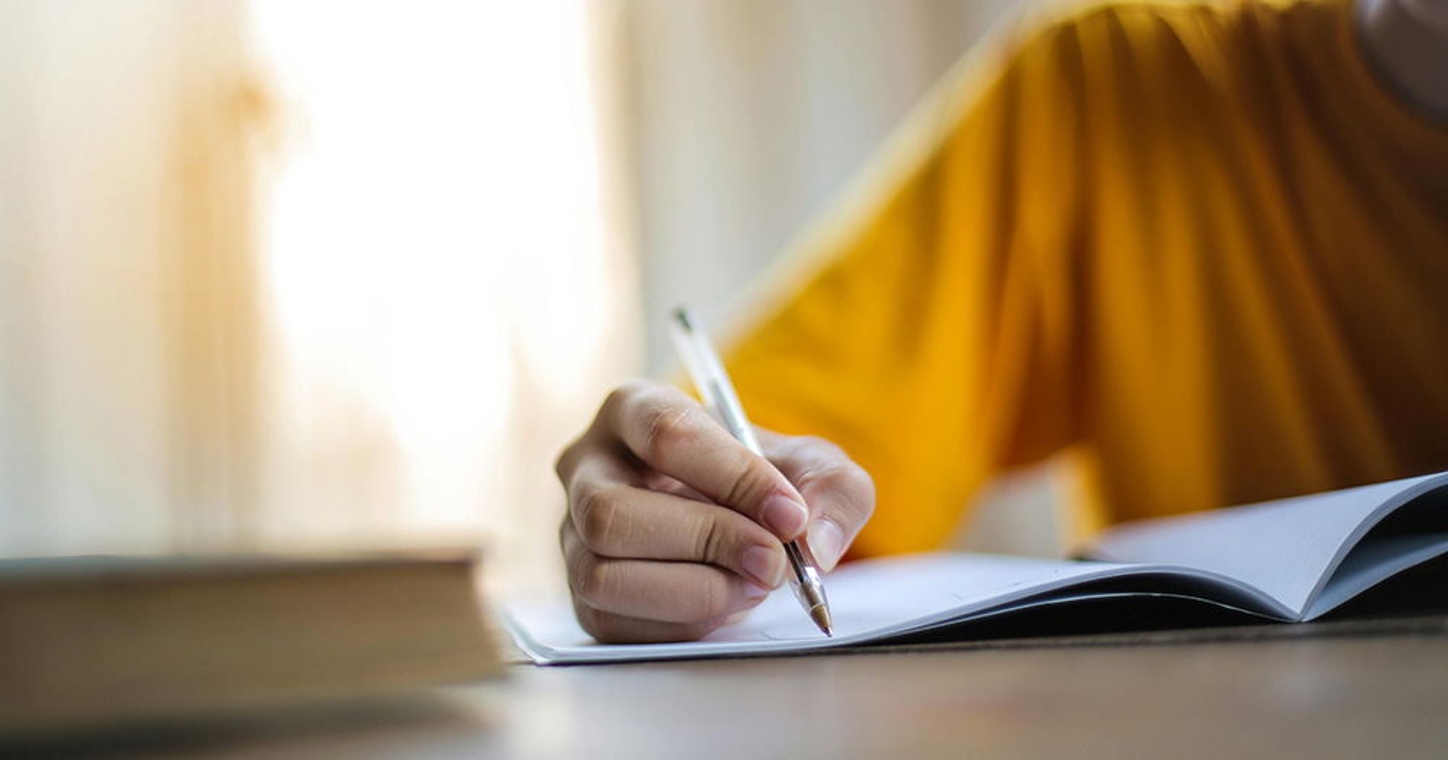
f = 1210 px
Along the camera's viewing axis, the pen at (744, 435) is 40.3 centimetres out.
